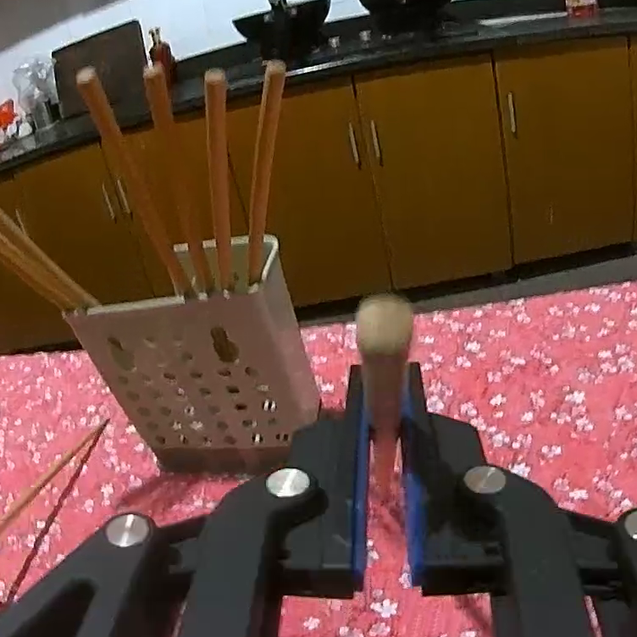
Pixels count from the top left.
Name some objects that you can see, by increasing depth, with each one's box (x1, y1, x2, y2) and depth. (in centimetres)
- beige plastic utensil holder: [65, 235, 319, 473]; 28.5 cm
- clear plastic bag: [12, 57, 58, 117]; 165.3 cm
- black cutting board: [52, 20, 147, 119]; 170.1 cm

